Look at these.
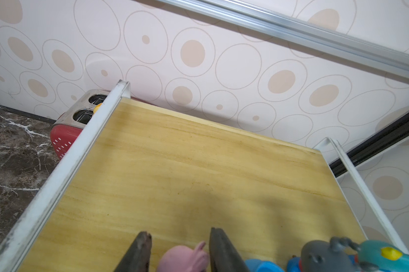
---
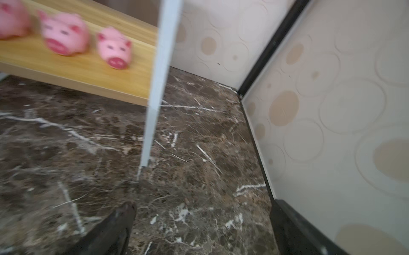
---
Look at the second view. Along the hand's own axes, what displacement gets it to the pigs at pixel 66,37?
13.3 cm to the left, 9.9 cm up and 9.4 cm forward to reach the pigs at pixel 66,37.
